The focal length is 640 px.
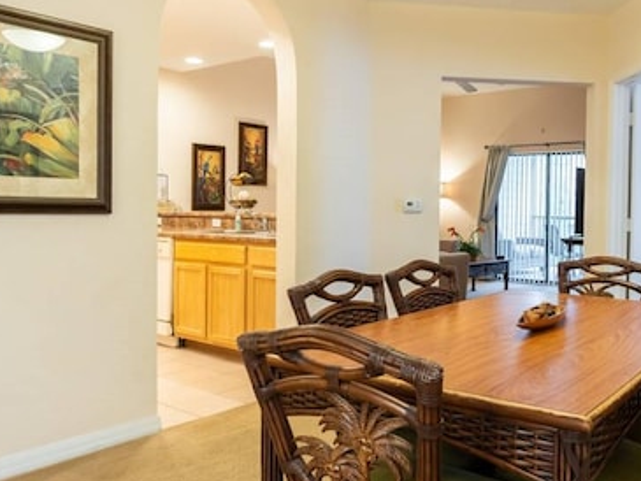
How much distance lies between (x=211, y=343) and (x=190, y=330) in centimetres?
23

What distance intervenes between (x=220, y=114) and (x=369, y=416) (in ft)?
19.9

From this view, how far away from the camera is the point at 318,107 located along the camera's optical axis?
394 centimetres

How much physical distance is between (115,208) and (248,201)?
2.64 m

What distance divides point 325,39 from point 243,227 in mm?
2255

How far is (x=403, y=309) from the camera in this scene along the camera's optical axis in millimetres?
2510

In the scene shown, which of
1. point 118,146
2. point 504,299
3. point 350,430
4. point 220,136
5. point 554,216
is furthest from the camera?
point 554,216

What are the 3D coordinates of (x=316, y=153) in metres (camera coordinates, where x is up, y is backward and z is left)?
(0.54, -3.95, 0.01)

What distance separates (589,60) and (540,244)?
5.45m

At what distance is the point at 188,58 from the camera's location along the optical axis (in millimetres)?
6263

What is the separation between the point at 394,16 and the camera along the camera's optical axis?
4.28m

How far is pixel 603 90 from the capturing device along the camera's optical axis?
4.36 meters

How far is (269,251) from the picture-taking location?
13.9 feet

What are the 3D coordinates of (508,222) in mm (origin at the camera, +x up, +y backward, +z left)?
(288, -9694, -2935)

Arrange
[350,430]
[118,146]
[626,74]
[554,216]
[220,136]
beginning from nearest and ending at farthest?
[350,430]
[118,146]
[626,74]
[220,136]
[554,216]

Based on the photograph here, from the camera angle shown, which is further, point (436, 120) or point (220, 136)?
point (220, 136)

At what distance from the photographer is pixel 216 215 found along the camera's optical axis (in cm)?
606

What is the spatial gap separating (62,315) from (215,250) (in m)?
1.81

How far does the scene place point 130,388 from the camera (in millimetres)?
3182

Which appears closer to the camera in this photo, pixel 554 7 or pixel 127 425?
pixel 127 425

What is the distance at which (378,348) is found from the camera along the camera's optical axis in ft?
3.52

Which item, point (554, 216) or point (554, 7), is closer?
point (554, 7)

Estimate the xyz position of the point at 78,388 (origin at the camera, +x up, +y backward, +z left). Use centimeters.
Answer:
(-65, -299, 106)
